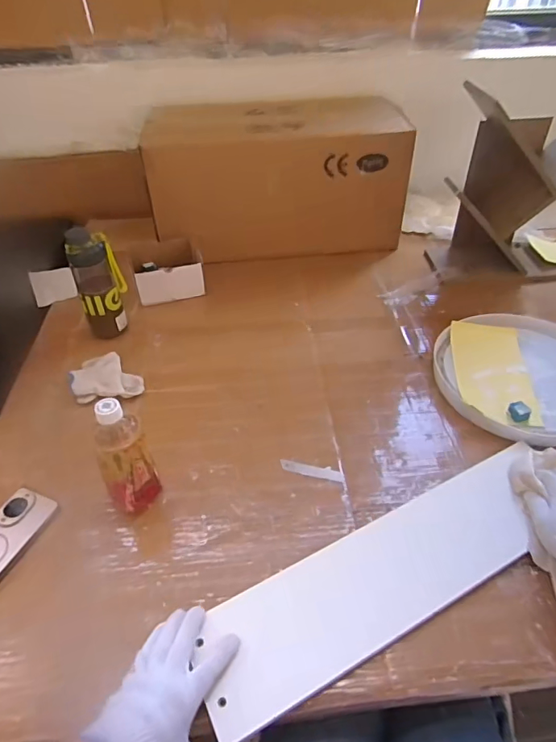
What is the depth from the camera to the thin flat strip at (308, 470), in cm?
71.4
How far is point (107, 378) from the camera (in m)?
0.838
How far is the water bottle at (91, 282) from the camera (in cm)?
91.2
